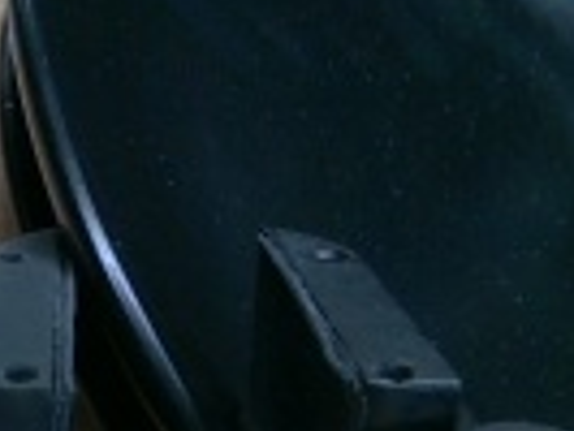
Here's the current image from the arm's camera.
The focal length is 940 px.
**Question:** which one is more distant the spot at pixel (377, 428) or the spot at pixel (416, 157)
(a) the spot at pixel (377, 428)
(b) the spot at pixel (416, 157)
**Answer:** b

**Question:** which one is more distant the spot at pixel (135, 415) or the spot at pixel (489, 53)
(a) the spot at pixel (135, 415)
(b) the spot at pixel (489, 53)
**Answer:** b

**Question:** which one is more distant the black plate seen at (373, 131) or the spot at pixel (545, 23)
(a) the spot at pixel (545, 23)
(b) the black plate seen at (373, 131)
**Answer:** a

**Question:** Tell me the distance from the camera to the spot at pixel (192, 157).
(a) 24.7 cm
(b) 11.4 cm
(c) 7.7 cm
(d) 16.7 cm
**Answer:** d

